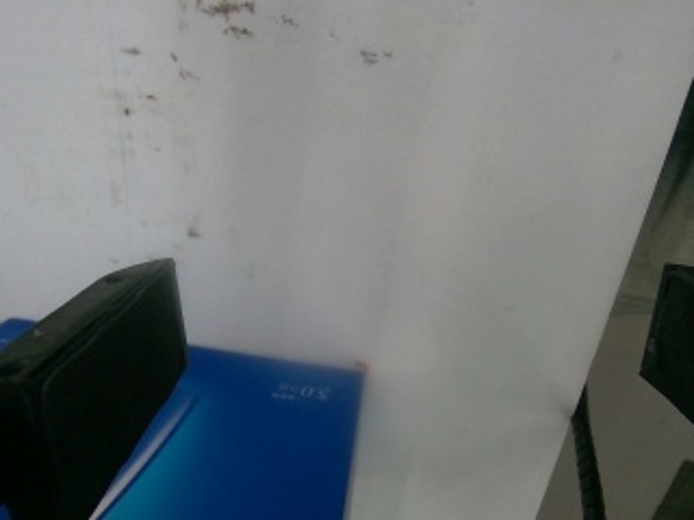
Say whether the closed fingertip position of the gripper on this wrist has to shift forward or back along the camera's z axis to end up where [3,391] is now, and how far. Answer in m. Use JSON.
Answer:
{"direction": "back", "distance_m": 0.056}

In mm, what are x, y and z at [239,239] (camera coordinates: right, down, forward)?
(-65, -12, 288)

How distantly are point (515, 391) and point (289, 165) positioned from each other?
0.204 meters

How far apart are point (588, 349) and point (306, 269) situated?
183 millimetres

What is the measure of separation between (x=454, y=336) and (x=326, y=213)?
11.2cm

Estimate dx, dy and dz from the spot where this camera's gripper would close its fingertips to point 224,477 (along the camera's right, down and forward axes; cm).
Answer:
(-7.3, 9.7, 11.5)

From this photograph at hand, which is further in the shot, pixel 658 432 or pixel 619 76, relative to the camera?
pixel 658 432

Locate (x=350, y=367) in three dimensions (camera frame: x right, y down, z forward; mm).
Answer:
(2, 71, 313)

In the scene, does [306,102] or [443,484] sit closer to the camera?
[306,102]

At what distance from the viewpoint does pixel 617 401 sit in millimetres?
1050

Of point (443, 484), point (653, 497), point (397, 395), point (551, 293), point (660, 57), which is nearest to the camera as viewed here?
point (660, 57)

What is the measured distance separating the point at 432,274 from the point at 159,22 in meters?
0.201

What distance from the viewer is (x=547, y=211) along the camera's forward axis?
26.0cm

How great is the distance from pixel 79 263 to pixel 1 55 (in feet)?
0.404

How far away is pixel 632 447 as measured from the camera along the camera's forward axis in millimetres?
1096

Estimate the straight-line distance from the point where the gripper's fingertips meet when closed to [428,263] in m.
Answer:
0.170

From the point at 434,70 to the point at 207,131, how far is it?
12.8cm

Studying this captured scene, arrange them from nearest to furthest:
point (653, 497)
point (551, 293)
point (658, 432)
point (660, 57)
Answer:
point (660, 57) < point (551, 293) < point (658, 432) < point (653, 497)

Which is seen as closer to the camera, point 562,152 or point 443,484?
point 562,152

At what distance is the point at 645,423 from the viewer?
106.5cm

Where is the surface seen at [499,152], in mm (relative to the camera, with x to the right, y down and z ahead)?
(83, -58, 251)

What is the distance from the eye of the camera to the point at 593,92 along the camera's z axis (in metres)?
0.234

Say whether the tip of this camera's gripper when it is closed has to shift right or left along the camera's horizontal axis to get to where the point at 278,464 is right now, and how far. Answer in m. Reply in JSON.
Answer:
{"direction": "left", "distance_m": 0.049}

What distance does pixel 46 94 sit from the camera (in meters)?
0.268

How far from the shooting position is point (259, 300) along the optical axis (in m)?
0.302

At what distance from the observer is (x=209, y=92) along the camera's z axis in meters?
0.257

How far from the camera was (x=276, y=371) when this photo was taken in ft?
0.994
